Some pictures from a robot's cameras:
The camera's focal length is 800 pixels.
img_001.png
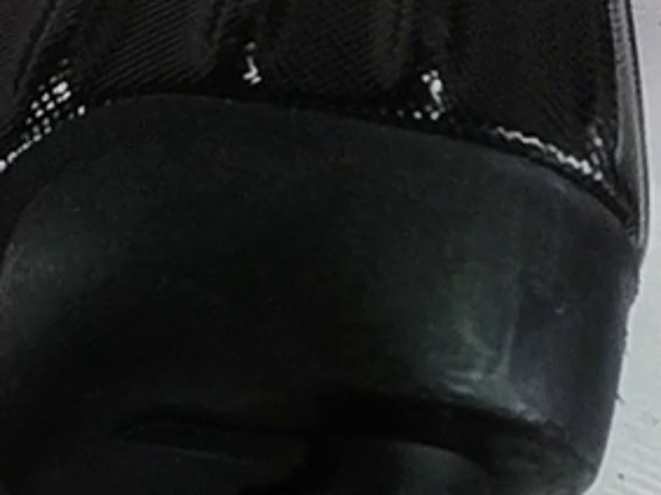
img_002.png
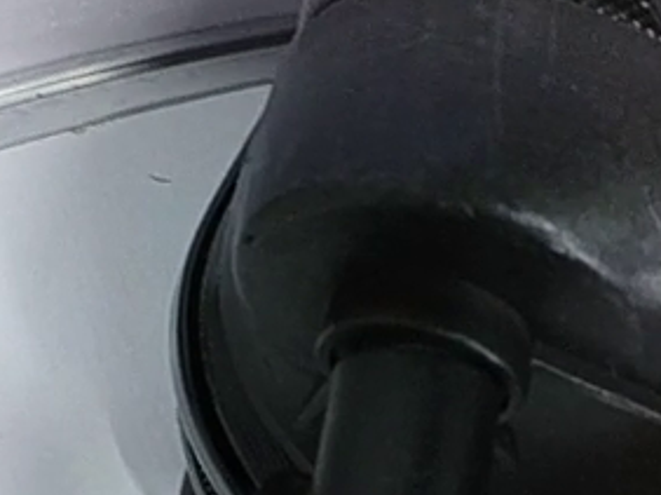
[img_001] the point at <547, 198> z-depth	2.7 inches.
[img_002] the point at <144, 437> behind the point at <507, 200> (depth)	8.0 inches.
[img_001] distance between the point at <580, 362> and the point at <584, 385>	0.1 inches.
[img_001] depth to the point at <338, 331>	2.5 inches.
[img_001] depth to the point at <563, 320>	2.7 inches.
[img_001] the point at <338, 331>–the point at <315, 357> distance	0.1 inches.
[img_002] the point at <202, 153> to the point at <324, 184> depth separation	10.3 inches.
